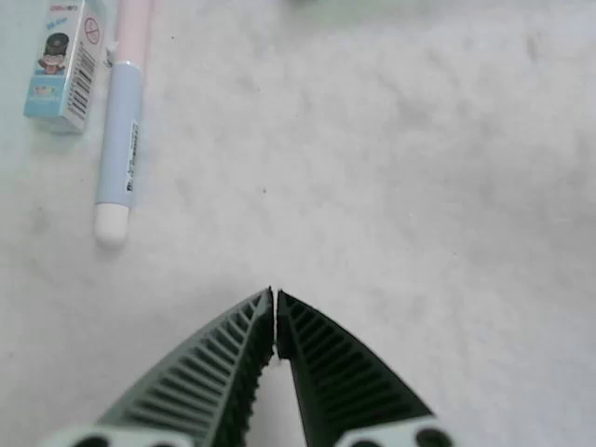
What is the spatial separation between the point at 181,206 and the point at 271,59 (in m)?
0.085

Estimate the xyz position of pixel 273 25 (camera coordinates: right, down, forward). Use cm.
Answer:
(-1.3, -10.0, 21.2)

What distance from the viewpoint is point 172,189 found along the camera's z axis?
19.6 cm

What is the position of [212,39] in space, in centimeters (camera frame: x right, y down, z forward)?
(-4.4, -9.4, 21.5)

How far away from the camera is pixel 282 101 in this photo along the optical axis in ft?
0.658

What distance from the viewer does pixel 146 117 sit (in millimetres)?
208

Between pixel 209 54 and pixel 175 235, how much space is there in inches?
3.71

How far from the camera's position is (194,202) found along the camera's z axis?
0.193m

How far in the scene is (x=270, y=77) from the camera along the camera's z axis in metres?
0.204

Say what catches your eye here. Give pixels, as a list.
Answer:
- pen [119,154]
- eraser [65,60]

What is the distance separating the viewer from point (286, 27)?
21.1 centimetres

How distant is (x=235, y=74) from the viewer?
20.8 cm

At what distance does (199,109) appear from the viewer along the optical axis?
20.6cm

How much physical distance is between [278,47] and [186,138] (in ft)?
0.209

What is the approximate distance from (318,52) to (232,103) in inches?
1.92
